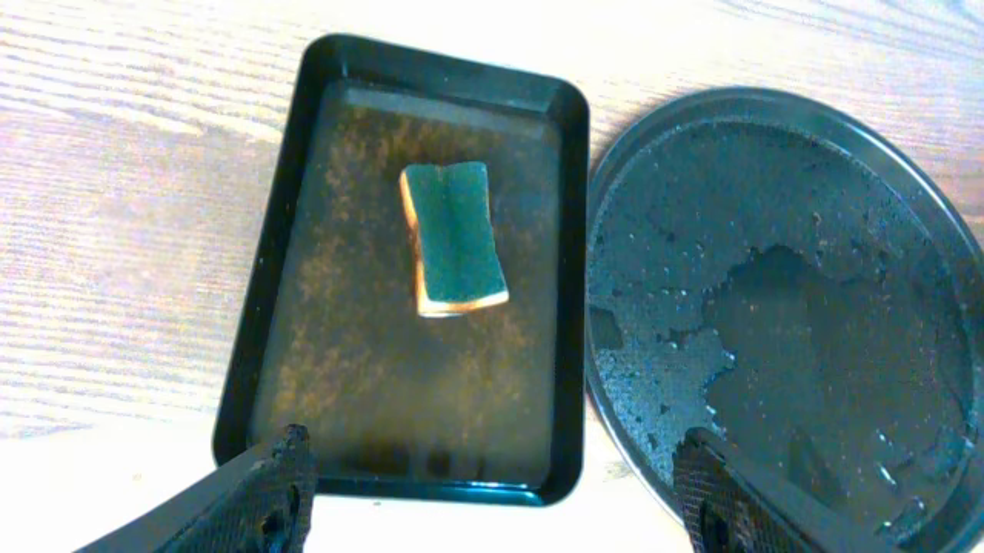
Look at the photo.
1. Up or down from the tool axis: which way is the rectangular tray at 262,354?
Shift down.
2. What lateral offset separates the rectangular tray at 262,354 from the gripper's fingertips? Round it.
Looks like 0.13 m left.
